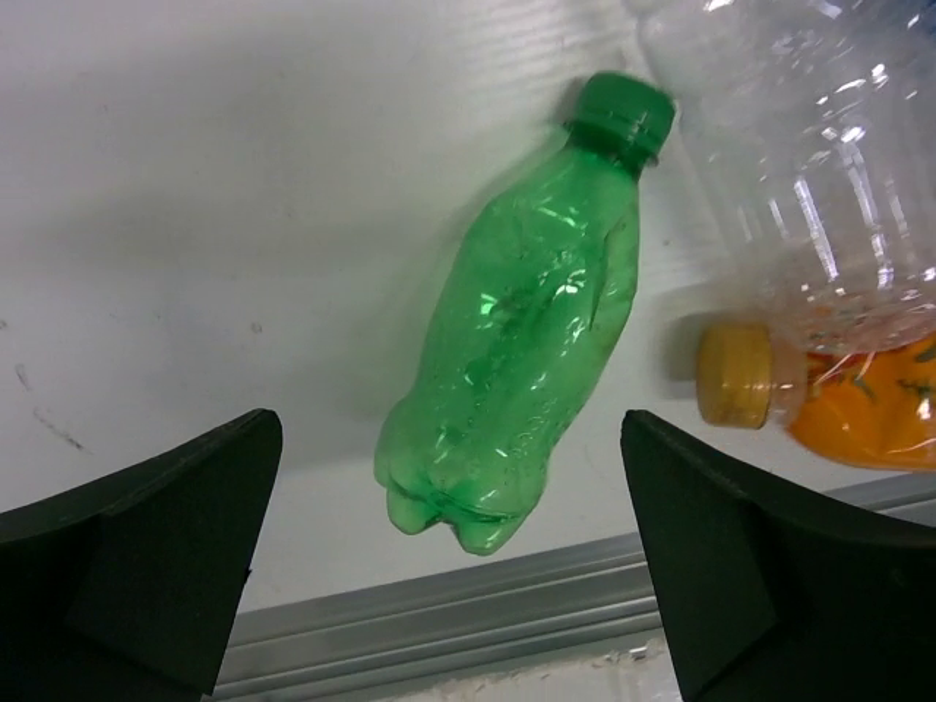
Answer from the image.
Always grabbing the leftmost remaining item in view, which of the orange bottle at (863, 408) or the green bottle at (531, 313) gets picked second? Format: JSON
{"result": "the orange bottle"}
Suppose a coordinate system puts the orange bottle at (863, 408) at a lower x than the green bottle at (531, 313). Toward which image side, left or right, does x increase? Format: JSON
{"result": "left"}
